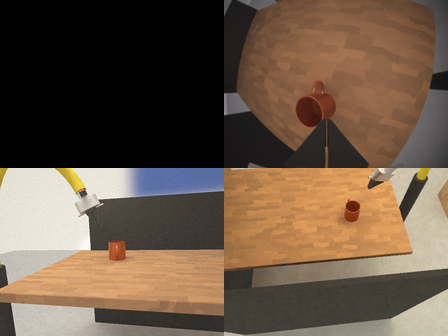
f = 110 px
Distance of the mug located at (x=312, y=109) from the lens in centimeters? Reply in plain English.
The depth of the mug located at (x=312, y=109) is 33cm.
Now determine: the spot at (x=288, y=89) or the spot at (x=382, y=43), which is farther from the camera? Reply in plain English.
When the spot at (x=288, y=89) and the spot at (x=382, y=43) are compared by camera distance, the farther is the spot at (x=288, y=89).
What is the true 3D distance from the mug located at (x=312, y=109) to the spot at (x=312, y=115) in centimeters? Reply in plain English.
As the crow flies, the mug located at (x=312, y=109) to the spot at (x=312, y=115) is 3cm.
The spot at (x=378, y=104) and the spot at (x=295, y=13): how much farther off is the second one in centimeters? Reply in plain English.
Taking the spot at (x=378, y=104) as the reference, the spot at (x=295, y=13) is farther away by 10cm.
How far is the spot at (x=352, y=131) from me, looking through this camera in centimeters? Reply in plain English.
The image puts the spot at (x=352, y=131) at a depth of 29cm.
Tell me the distance between the camera and the spot at (x=312, y=115). Give it in centimeters. Reply in plain English.
Seen from the camera, the spot at (x=312, y=115) lies at a depth of 31cm.
What depth would a depth sensor at the camera report for the spot at (x=330, y=109) in centimeters? Reply in plain English.
Seen from the camera, the spot at (x=330, y=109) lies at a depth of 27cm.
For the log: distance between the spot at (x=378, y=104) and the spot at (x=352, y=131) in centimeters? Reply in plain English.
The estimated distance from the spot at (x=352, y=131) to the spot at (x=378, y=104) is 11cm.
